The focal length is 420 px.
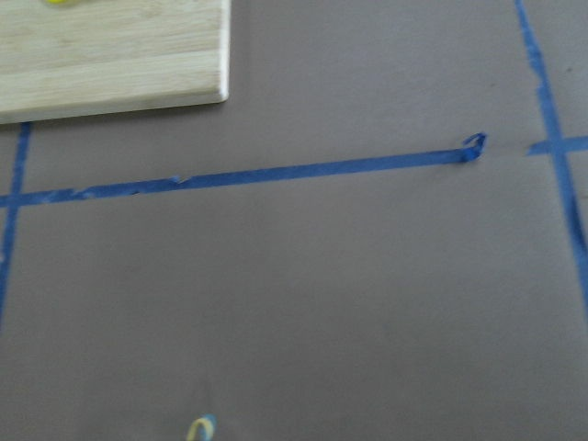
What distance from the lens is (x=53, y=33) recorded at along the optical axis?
34.5 centimetres

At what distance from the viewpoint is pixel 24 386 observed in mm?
284

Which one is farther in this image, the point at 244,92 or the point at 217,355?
the point at 244,92

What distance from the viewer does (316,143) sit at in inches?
12.26

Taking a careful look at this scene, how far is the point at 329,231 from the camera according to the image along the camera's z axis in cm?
29.2

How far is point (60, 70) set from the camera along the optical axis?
335mm

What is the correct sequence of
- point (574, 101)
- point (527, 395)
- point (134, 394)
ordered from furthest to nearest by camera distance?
point (574, 101) > point (134, 394) > point (527, 395)

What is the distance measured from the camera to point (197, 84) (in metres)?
0.317

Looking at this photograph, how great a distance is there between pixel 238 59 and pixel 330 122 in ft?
0.307

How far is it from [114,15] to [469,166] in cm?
30.1

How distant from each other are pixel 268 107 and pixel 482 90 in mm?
158

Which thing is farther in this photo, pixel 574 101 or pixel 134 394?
pixel 574 101

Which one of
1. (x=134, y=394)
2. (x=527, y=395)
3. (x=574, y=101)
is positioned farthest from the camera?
(x=574, y=101)

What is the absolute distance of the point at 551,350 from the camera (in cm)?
25.7

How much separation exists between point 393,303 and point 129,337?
0.178m

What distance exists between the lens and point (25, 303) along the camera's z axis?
30.0cm

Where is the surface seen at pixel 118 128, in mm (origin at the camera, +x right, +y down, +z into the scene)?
(-139, -71, 333)

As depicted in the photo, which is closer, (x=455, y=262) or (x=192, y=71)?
(x=455, y=262)

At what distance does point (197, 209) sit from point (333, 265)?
0.348 ft

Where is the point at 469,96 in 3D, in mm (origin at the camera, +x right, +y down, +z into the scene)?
(127, -89, 309)

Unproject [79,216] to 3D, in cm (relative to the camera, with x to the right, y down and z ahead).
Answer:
(-16.0, -0.2, 31.5)

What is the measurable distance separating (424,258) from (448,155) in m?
0.076

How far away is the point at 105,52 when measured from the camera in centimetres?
33.4
